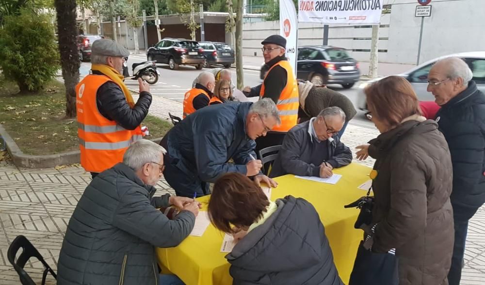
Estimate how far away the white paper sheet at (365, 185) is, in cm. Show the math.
Edge pixels: (358, 188), (371, 180)
Physical size ≈ 13.5 cm
Size in the image = √((371 - 358)² + (188 - 180)²) = 15 px
Focal length ≈ 380 px
Depth = focal length × physical size / size in the image = 380 × 13.5 / 15 = 342.0 cm
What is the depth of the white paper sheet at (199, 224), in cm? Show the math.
Edge pixels: (206, 211), (197, 236)
Physical size ≈ 17.0 cm
Size in the image = √((206 - 197)² + (236 - 211)²) = 27 px
Depth = focal length × physical size / size in the image = 380 × 17.0 / 27 = 239.3 cm
